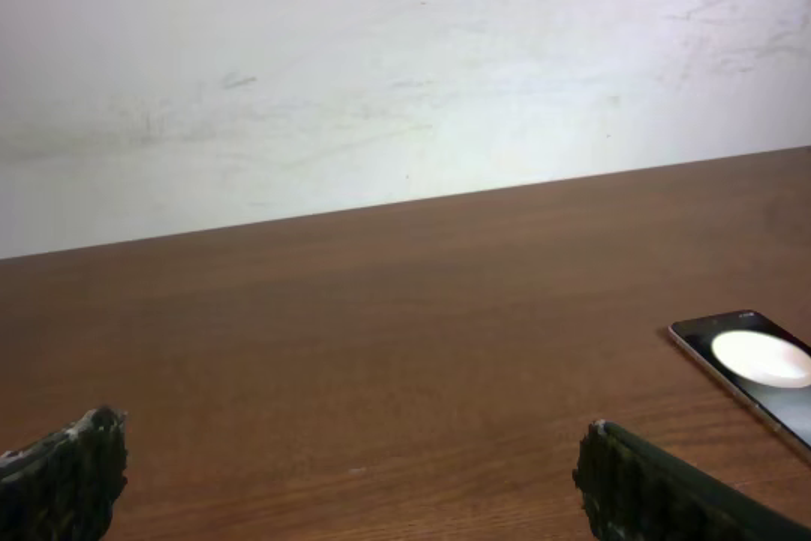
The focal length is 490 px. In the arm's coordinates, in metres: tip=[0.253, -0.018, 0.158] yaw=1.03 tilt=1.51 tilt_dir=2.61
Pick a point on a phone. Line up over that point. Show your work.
Phone: pixel (783, 377)
Where the gripper would land: below the picture
Gap right in the picture ≈ 0.258 m
Gap up in the picture ≈ 0.174 m
Picture right, in the arm's axes = (cos(yaw), sin(yaw)) = (cos(1.03), sin(1.03)) = (0.515, 0.857)
Picture up, in the arm's axes = (-sin(yaw), cos(yaw)) = (-0.857, 0.515)
Move = gap right × picture right + gap up × picture up = 0.258 × (0.515, 0.857) + 0.174 × (-0.857, 0.515) = (-0.016, 0.311) m
Target = tip + move = (0.253, -0.018) + (-0.016, 0.311) = (0.237, 0.293) m
Length of the move = √((-0.016)² + 0.311²) = 0.311 m
Lined up before moving (within 0.02 m)? 0.311 ≥ 0.02, so no
